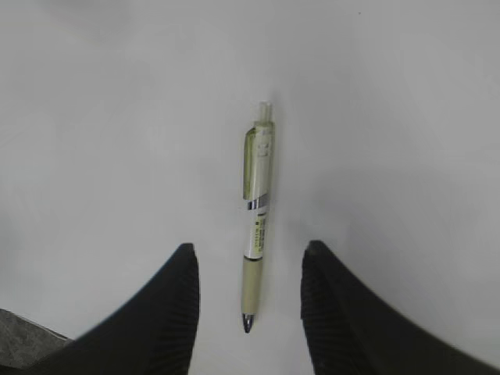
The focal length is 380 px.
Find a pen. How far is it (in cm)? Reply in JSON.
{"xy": [259, 140], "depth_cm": 21.2}
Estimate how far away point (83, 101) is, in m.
0.24
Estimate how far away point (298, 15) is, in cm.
20.3
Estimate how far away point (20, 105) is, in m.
0.24
